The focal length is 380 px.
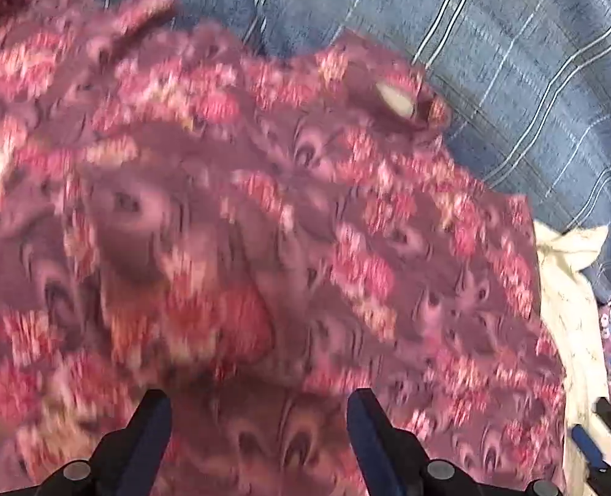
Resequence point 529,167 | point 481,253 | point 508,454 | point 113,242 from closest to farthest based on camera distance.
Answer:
point 113,242, point 508,454, point 481,253, point 529,167

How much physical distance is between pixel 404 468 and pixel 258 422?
78 millimetres

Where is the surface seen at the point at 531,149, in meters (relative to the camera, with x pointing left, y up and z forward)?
(-0.256, 0.119, 0.363)

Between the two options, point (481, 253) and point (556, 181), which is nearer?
point (481, 253)

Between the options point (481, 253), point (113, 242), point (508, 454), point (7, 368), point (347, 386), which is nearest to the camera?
point (7, 368)

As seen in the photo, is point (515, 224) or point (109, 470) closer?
point (109, 470)

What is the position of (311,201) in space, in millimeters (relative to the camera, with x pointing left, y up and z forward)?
(-3, 24, 197)

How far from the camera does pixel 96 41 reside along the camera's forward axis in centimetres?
18.0

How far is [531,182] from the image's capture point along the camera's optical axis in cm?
38.5

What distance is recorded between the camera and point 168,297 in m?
0.124

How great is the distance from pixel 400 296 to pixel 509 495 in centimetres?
14.4

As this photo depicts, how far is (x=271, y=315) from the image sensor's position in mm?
146

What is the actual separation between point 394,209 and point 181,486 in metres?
0.192

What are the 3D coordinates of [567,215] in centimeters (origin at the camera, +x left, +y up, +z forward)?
(-34.2, 5.5, 40.7)

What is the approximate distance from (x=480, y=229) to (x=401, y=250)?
93 mm

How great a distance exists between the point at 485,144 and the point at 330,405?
0.330 meters

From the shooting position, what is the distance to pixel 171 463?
0.111m

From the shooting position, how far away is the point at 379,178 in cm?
23.7

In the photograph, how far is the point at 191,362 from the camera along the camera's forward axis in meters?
0.128

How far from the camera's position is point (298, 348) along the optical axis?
0.152 m

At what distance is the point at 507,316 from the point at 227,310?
217 millimetres

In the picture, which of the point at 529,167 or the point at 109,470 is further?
the point at 529,167

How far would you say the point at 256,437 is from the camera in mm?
131
